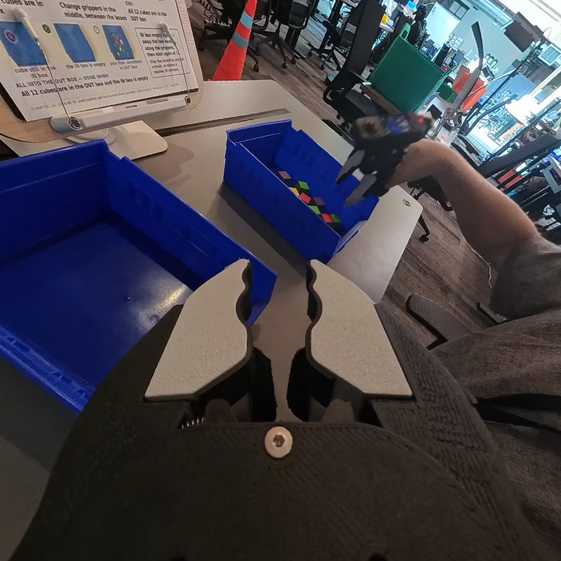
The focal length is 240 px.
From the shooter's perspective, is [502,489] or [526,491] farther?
[526,491]

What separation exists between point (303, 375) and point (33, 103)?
0.456 m

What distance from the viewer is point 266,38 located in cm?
314.3

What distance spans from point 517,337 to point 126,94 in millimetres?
638

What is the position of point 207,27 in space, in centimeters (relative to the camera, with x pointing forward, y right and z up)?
(259.7, -80.1, 279.7)

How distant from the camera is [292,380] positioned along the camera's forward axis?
342 millimetres

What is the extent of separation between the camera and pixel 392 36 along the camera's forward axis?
276.0cm

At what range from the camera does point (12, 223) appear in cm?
26.5

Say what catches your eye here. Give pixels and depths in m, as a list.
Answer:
- grey desk (194,170): 0.485 m
- large blue plastic bin (182,212): 0.307 m
- stand (91,54): 0.290 m
- orange traffic cone (233,48): 1.761 m

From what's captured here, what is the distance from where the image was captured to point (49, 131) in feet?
0.901

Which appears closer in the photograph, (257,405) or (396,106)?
(257,405)

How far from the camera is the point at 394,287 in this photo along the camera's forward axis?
1.763 m

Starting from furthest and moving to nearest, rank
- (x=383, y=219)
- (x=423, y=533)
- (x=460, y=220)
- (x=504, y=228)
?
(x=383, y=219) > (x=460, y=220) > (x=504, y=228) > (x=423, y=533)

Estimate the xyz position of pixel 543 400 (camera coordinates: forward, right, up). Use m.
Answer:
(0.241, 0.269, -0.123)

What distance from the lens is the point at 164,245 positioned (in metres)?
0.363

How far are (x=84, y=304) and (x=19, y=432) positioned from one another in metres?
0.130

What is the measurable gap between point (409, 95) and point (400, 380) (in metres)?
2.173

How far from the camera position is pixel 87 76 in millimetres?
291
